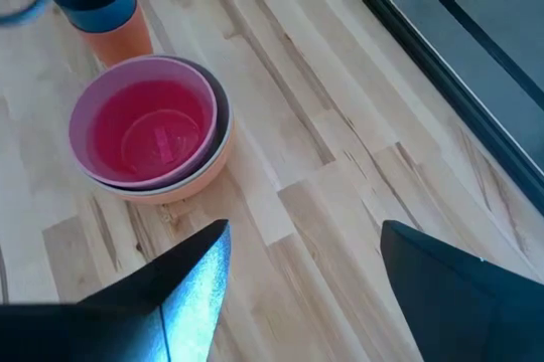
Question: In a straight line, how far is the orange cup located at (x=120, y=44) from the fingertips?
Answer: 357 mm

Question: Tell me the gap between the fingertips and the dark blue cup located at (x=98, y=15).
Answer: 348 mm

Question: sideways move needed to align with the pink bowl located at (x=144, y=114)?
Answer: Left by 171 mm

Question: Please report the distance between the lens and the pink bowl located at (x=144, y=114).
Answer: 391 mm

